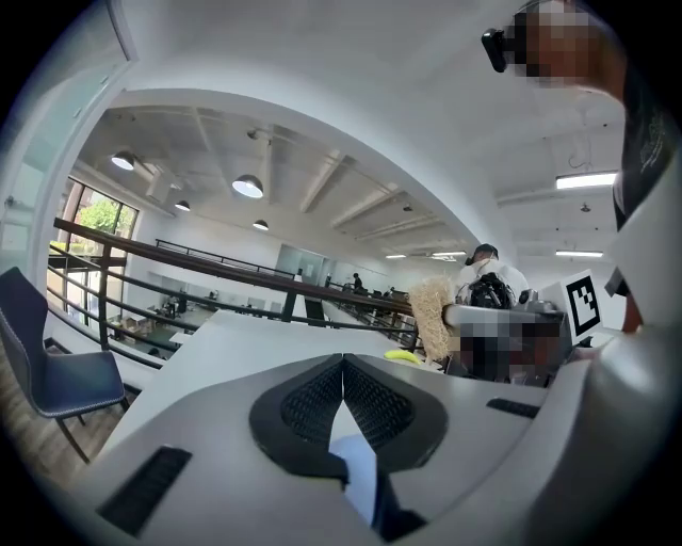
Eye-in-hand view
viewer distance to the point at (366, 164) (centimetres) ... 137
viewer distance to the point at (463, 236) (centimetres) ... 212
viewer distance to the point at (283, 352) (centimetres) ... 56
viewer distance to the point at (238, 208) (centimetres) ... 555
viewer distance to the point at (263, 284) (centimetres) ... 93
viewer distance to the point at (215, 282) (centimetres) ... 548
